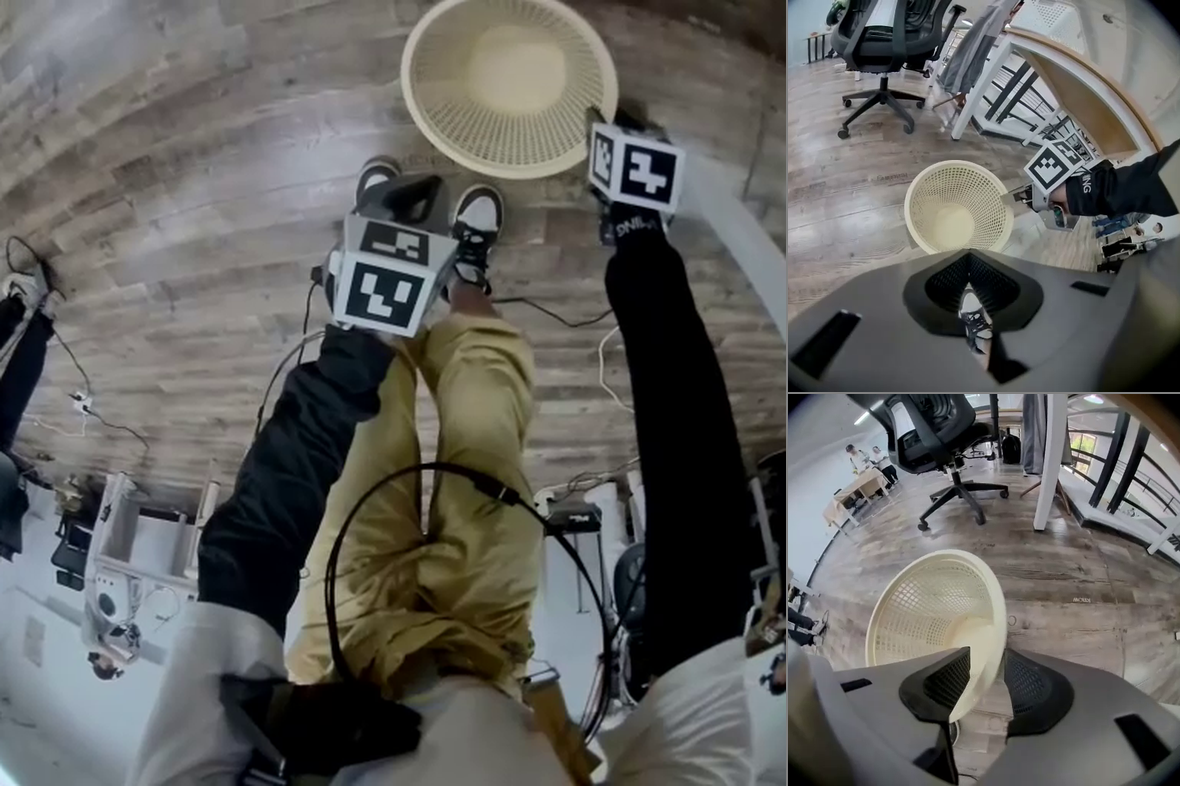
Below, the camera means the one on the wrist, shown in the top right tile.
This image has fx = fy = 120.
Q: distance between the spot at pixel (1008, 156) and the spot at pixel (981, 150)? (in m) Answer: Taking depth into account, the spot at pixel (1008, 156) and the spot at pixel (981, 150) are 0.329 m apart.
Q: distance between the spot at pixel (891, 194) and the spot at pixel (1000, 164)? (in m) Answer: Taking depth into account, the spot at pixel (891, 194) and the spot at pixel (1000, 164) are 0.809 m apart.
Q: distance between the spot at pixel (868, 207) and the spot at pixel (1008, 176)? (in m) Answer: Taking depth into account, the spot at pixel (868, 207) and the spot at pixel (1008, 176) are 0.922 m apart.
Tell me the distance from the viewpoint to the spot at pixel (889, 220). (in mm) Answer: Along the camera's viewing axis, the spot at pixel (889, 220) is 356 mm out.
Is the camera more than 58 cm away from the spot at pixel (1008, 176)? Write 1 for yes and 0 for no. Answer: 1
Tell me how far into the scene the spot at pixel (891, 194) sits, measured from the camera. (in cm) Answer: From the lens, the spot at pixel (891, 194) is about 39.7 cm away.
